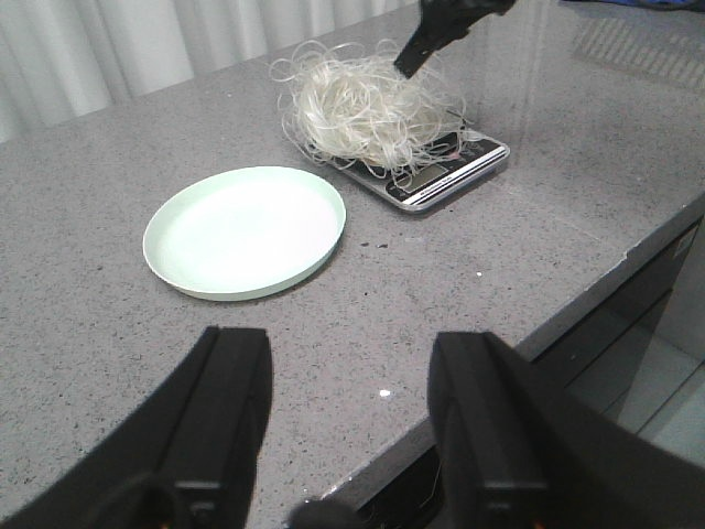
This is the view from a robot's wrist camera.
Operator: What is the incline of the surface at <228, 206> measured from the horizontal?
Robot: 2°.
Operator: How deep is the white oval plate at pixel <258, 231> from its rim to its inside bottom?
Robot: 15 millimetres.
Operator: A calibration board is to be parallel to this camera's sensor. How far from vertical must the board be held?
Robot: 42°.
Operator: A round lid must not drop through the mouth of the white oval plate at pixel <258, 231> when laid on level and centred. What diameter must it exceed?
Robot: 175 millimetres.
